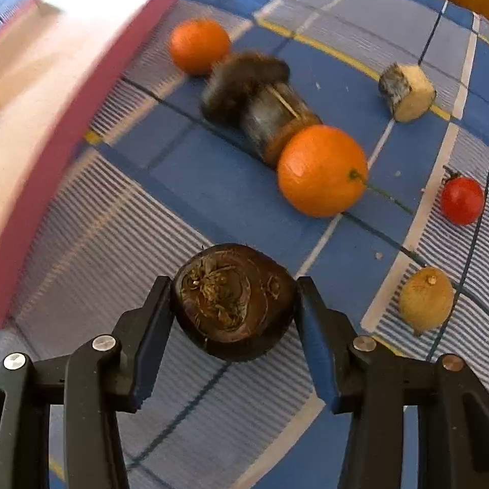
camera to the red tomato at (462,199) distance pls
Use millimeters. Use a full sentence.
The distance from the camera to the red tomato at (462,199) is 128 millimeters.
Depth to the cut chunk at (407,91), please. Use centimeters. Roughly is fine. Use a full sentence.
The cut chunk at (407,91) is at a depth of 15 centimeters.
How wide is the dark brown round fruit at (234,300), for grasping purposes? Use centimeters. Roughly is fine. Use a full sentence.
The physical width of the dark brown round fruit at (234,300) comes out to 4 centimeters.
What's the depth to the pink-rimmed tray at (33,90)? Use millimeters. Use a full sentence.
Seen from the camera, the pink-rimmed tray at (33,90) lies at a depth of 204 millimeters.
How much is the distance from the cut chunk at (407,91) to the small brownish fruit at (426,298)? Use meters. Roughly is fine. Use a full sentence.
A straight line from the cut chunk at (407,91) to the small brownish fruit at (426,298) would be 0.11 meters long.
